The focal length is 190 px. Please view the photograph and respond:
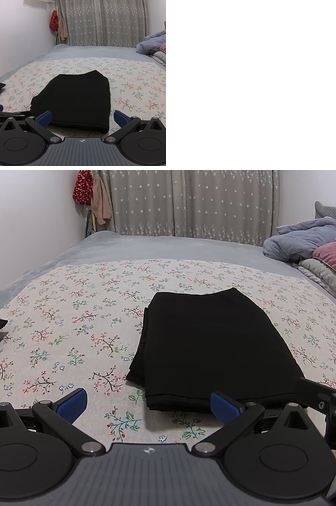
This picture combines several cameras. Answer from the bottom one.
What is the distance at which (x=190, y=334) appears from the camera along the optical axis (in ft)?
0.948

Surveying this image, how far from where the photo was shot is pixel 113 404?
0.216m

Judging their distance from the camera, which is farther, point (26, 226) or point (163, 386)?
point (26, 226)

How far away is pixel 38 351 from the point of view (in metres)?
0.288

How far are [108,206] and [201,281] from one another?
211.5 centimetres

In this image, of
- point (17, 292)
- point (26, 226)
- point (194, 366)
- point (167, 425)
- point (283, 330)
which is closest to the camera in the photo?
point (167, 425)

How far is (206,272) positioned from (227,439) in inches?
24.01

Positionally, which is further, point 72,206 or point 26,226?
point 72,206

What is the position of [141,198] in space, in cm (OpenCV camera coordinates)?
(-27.5, -166.0, 184.4)

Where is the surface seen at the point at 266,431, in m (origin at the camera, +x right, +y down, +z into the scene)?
(0.042, 0.038, 0.065)

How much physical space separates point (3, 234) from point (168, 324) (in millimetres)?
1554

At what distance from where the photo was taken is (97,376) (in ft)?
0.829

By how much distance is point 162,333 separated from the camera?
28.6cm

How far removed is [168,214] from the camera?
1927 millimetres

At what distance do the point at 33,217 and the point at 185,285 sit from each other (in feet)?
5.457

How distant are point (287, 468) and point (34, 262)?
1895 millimetres

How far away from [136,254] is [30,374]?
2.447ft

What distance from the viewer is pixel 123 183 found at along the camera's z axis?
1.717 m

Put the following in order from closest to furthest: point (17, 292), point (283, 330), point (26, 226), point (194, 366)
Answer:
point (194, 366), point (283, 330), point (17, 292), point (26, 226)

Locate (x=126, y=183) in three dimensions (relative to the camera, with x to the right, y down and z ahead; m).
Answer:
(-0.437, -1.860, 1.727)

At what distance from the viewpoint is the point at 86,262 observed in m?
0.770

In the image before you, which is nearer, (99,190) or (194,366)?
(194,366)

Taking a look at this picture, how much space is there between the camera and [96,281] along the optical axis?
54.6cm
